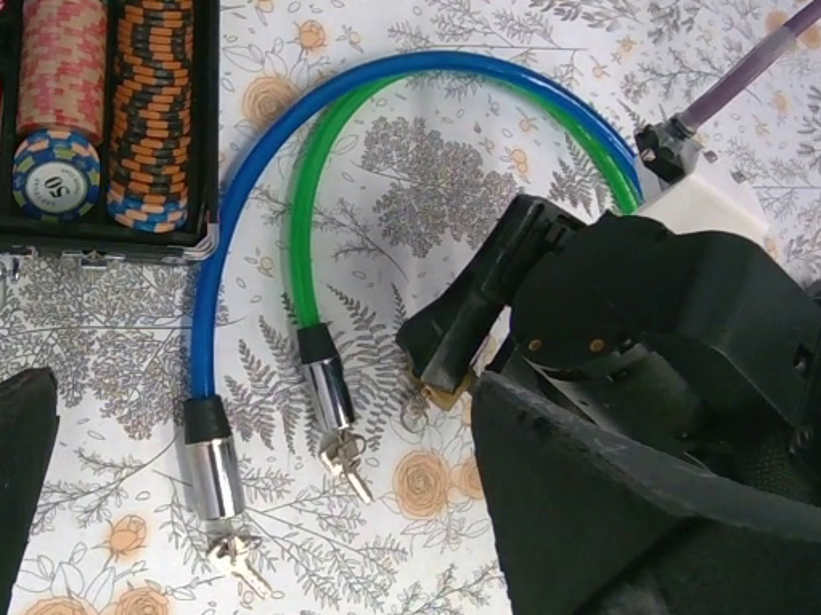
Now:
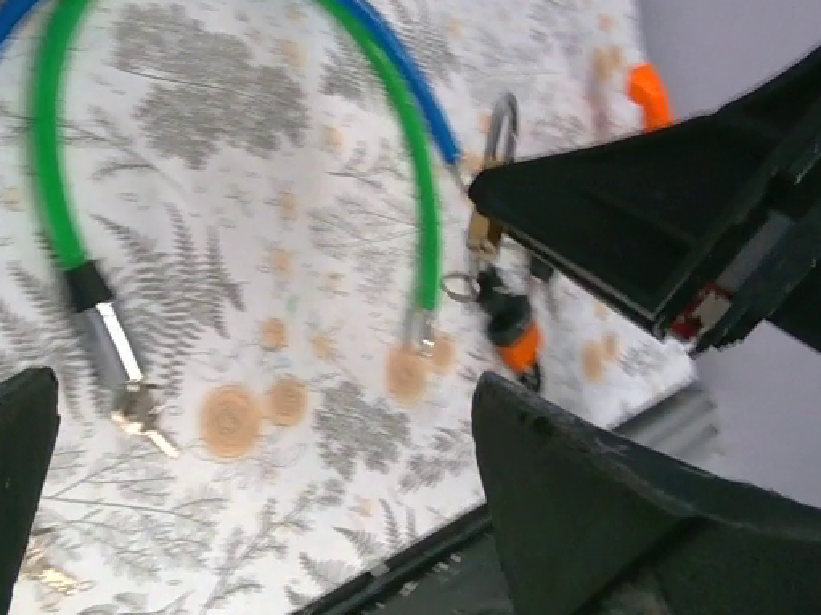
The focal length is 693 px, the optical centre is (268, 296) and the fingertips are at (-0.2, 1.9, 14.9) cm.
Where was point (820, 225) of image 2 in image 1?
out of view
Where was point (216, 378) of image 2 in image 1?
[414, 441]
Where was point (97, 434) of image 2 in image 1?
[304, 468]
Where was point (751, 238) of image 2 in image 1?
out of view
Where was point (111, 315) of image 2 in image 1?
[331, 370]
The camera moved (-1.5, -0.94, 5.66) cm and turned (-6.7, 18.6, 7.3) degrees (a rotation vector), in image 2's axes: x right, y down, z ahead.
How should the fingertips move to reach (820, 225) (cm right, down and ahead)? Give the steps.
Match in image 1: out of view, so can't triangulate
Estimated depth: about 19.2 cm
Right of the camera: about 15.5 cm
Down from the camera: about -2.0 cm
Offset = (right, down, depth) - fingertips = (15.5, -2.0, 19.2) - (-0.2, 1.9, 14.9) = (15.7, -3.9, 4.3) cm
Between the fingers? no
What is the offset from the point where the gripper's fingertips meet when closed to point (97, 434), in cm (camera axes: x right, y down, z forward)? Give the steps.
Match in image 1: (304, 468)
Lens distortion: small
Without the rotation = (304, 468) rotated by (6.7, -18.6, -7.3) degrees = (93, 396)
Shift in y = 396 - 434 = -38 px
Pixels from centre = 396 - 296 = 100 px
Depth = (focal length * move down - pixels from centre * move ahead) / shift = (693 * (-0.94) - 100 * 5.66) / (-38) = (-651.42 - 566) / (-38) = -1217.42 / (-38) = 32.0 cm
Right of the camera = (x - centre x) * depth / focal length = (97 - 268) * 32.0 / 693 = -7.9 cm
Down from the camera = (y - centre y) * depth / focal length = (434 - 296) * 32.0 / 693 = 6.4 cm
Offset = (right, down, depth) - fingertips = (-7.9, 6.4, 32.0) - (-0.2, 1.9, 14.9) = (-7.7, 4.5, 17.1) cm
Between the fingers? no
